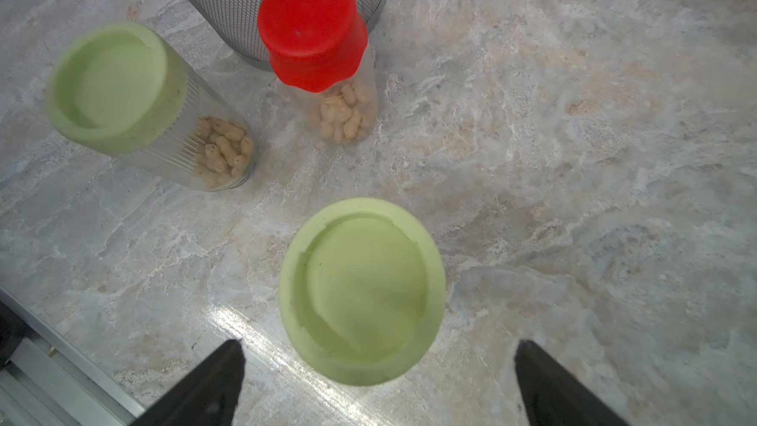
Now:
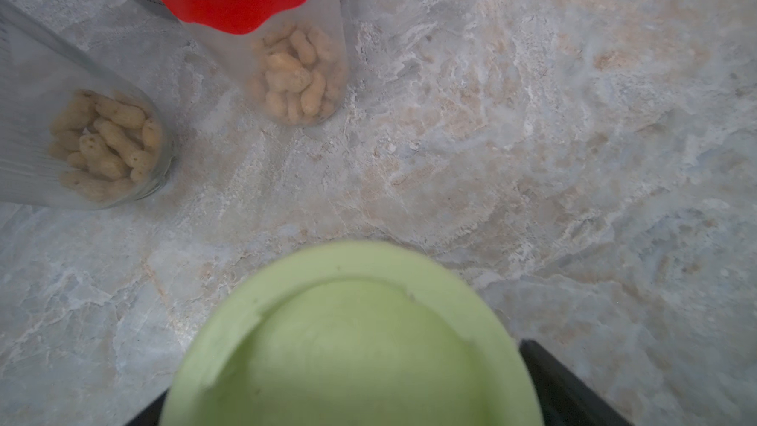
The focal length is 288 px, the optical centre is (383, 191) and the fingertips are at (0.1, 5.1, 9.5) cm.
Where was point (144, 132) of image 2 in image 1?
[242, 143]
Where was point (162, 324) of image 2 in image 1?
[239, 274]
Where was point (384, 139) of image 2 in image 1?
[400, 157]
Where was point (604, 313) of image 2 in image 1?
[560, 298]
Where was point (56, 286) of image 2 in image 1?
[174, 242]
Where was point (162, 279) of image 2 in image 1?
[241, 243]
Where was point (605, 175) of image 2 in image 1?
[568, 194]
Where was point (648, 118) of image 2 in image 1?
[607, 153]
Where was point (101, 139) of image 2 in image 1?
[217, 147]
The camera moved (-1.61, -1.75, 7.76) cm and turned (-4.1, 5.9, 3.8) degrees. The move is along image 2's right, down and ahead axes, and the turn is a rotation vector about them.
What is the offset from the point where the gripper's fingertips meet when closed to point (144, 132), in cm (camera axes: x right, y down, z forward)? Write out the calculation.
Match in image 1: (242, 143)
Lens distortion: small
Without the rotation = (242, 143) rotated by (4.1, -5.9, -3.8) degrees = (197, 129)
Parallax in x = 197 - 144 = 53 px
Pixels from centre = 197 - 383 = -186 px
Depth = (focal length * move right - pixels from centre * move ahead) / parallax = (288 * (-1.61) - (-186) * 7.76) / 53 = (-463.68 - (-1443.36)) / 53 = 979.68 / 53 = 18.5 cm
Right of the camera: about -15.4 cm
Down from the camera: about -3.6 cm
From the fingertips = (right, down, depth) - fingertips = (-15.4, -3.6, 18.5) - (0.1, 5.1, 9.5) = (-15.5, -8.7, 9.0) cm
If I closed now, would that point be between the fingertips? no
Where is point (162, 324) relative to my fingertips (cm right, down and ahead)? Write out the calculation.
Match in image 1: (239, 274)
Lens distortion: small
Without the rotation = (239, 274) rotated by (4.1, -5.9, -3.8) degrees = (209, 267)
Parallax in y = 267 - 324 = -57 px
Pixels from centre = 267 - 191 = 76 px
Depth = (focal length * move down - pixels from centre * move ahead) / parallax = (288 * (-1.75) - 76 * 7.76) / (-57) = (-504 - 589.76) / (-57) = -1093.76 / (-57) = 19.2 cm
Right of the camera: about -14.8 cm
Down from the camera: about 8.2 cm
From the fingertips = (right, down, depth) - fingertips = (-14.8, 8.2, 19.2) - (0.1, 5.1, 9.5) = (-14.9, 3.1, 9.7) cm
If I closed now, would that point be between the fingertips? no
